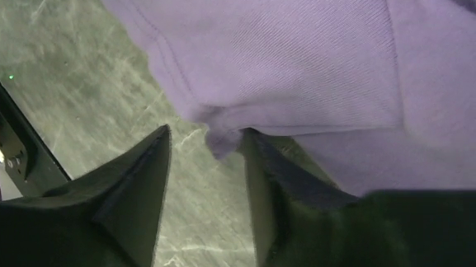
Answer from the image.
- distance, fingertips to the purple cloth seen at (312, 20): 76mm
